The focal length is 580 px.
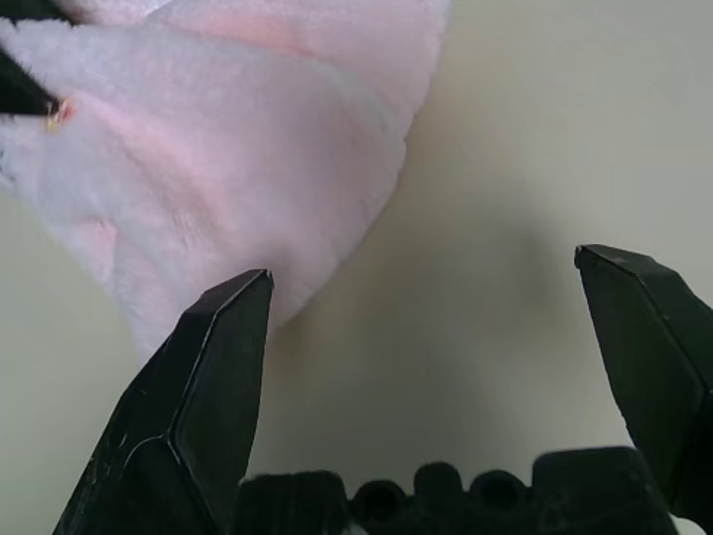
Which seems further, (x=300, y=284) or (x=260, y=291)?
(x=300, y=284)

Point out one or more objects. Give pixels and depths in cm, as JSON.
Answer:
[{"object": "towel", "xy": [228, 133], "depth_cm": 16.6}]

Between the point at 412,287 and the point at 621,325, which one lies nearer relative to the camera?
the point at 621,325

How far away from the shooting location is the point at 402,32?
18.0cm

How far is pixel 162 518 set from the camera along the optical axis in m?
0.08

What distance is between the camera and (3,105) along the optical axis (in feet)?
0.57

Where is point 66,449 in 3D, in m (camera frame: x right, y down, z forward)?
(-0.089, 0.055, 0.177)

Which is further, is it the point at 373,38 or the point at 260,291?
the point at 373,38

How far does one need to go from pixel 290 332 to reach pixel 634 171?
12.2 centimetres

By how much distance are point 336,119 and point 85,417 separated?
0.394ft

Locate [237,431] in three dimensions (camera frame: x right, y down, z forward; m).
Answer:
(-0.021, 0.028, 0.101)

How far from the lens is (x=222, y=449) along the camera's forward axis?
0.305ft

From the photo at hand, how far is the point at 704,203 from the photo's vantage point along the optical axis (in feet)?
0.59

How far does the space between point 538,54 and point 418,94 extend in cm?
5.0

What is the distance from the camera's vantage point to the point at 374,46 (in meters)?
0.18

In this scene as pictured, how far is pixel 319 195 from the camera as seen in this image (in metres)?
0.17

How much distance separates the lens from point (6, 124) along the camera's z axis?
0.18 metres

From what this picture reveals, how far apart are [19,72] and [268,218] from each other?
0.09 m
